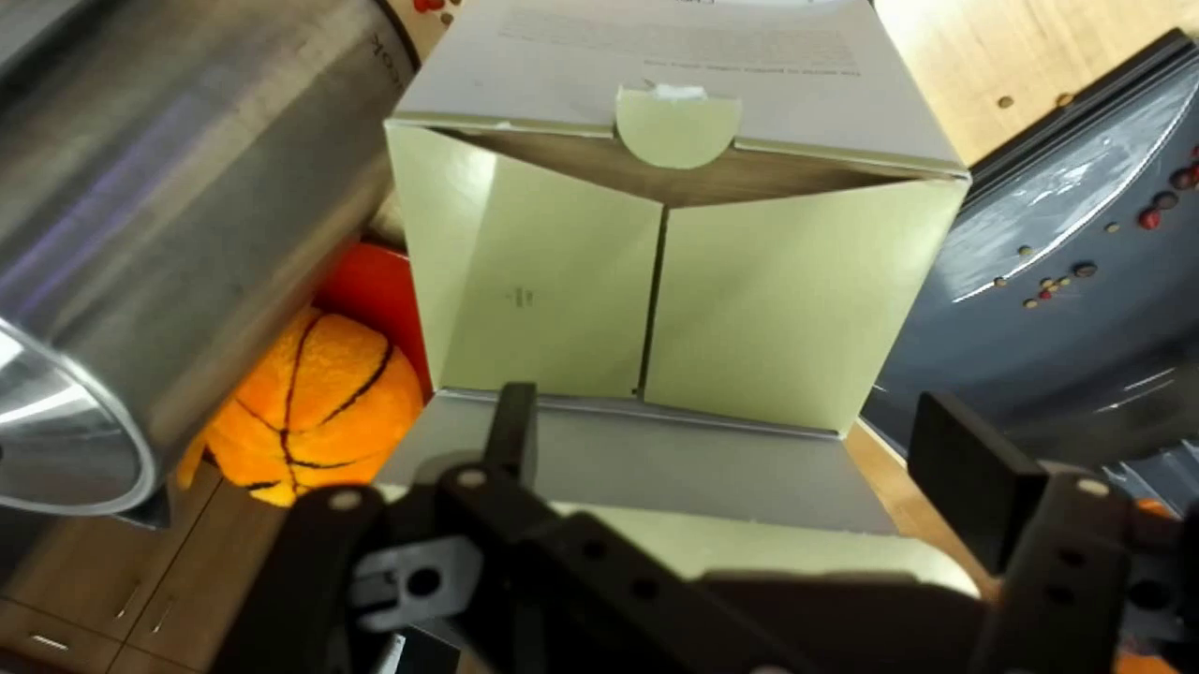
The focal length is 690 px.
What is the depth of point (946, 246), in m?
0.368
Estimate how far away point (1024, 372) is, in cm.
43.2
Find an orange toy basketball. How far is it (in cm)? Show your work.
Pixel: (314, 419)
Opposite edges: (254, 496), (382, 336)
Apparent size = √((382 − 254)² + (496 − 336)²) = 205 px
Physical size ≈ 12.8 cm
Distance = focal length × physical size / apparent size = 690 × 12.8 / 205 = 43.1 cm
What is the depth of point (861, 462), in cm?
52.6
